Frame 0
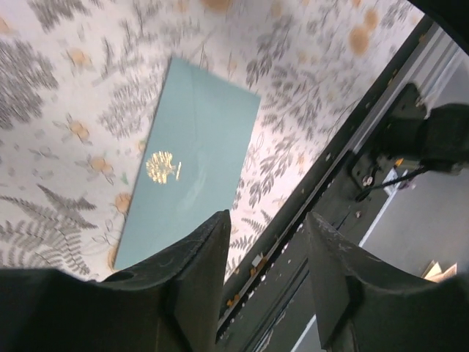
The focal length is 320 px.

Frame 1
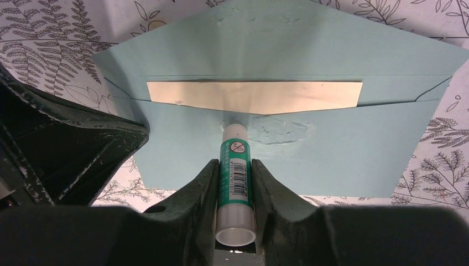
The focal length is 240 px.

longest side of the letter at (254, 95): 6 in
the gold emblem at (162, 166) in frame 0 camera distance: 13 in
